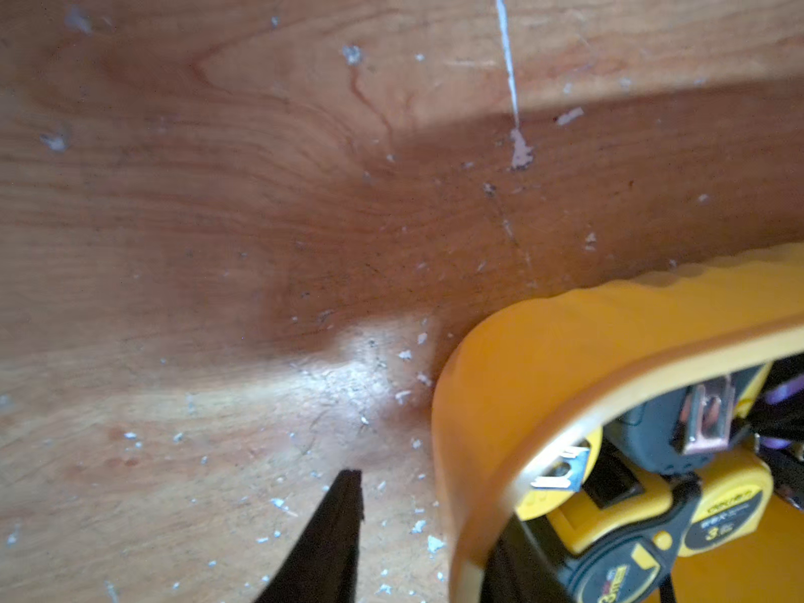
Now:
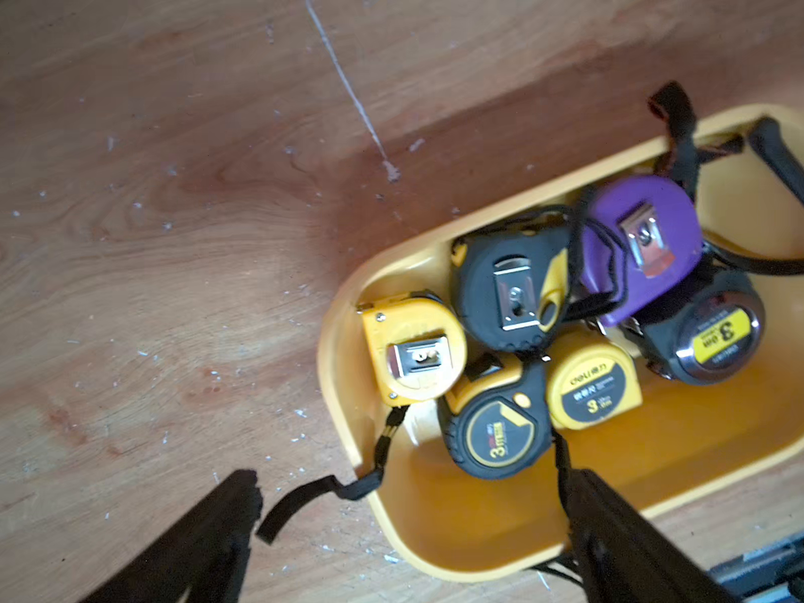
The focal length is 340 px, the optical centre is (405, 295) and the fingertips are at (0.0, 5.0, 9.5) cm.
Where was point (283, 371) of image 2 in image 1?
[262, 442]
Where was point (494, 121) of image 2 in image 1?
[686, 113]
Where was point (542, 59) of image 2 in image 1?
[779, 36]
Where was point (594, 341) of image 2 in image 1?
[751, 463]
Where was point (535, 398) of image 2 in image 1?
[676, 538]
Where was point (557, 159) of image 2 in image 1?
[737, 196]
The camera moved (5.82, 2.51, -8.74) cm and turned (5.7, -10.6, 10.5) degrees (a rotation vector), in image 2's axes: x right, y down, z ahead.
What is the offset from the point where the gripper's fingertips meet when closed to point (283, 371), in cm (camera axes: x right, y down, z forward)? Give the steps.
In image 1: (262, 442)
Lens distortion: small
Corrected for the turn = (262, 442) rotated by (-5.7, 10.6, -10.5) degrees = (357, 493)
Disparity in y = 493 - 371 = 122 px
Pixels from centre = 493 - 295 = 198 px
Depth = (focal length * move down - pixels from centre * move ahead) / disparity = (340 * 2.51 - 198 * (-8.74)) / 122 = (853.4 - (-1730.52)) / 122 = 2583.92 / 122 = 21.2 cm
Right of the camera ~ -7.6 cm
Down from the camera ~ 4.4 cm
From the fingertips = (right, down, depth) - fingertips = (-7.6, 4.4, 21.2) - (0.0, 5.0, 9.5) = (-7.6, -0.6, 11.7) cm
Would closing now pinch that exact spot? no
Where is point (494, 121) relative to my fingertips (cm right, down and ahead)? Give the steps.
In image 1: (686, 113)
Lens distortion: small
Corrected for the turn = (686, 113) rotated by (-5.7, 10.6, -10.5) degrees = (746, 68)
Disparity in x = 746 - 494 = 252 px
Pixels from centre = 746 - 405 = 341 px
Depth = (focal length * move right - pixels from centre * move ahead) / disparity = (340 * 5.82 - 341 * (-8.74)) / 252 = (1978.8 - (-2980.34)) / 252 = 4959.14 / 252 = 19.7 cm
Right of the camera ~ 5.2 cm
Down from the camera ~ -9.5 cm
From the fingertips = (right, down, depth) - fingertips = (5.2, -9.5, 19.7) - (0.0, 5.0, 9.5) = (5.2, -14.5, 10.2) cm
Would closing now pinch that exact spot? no
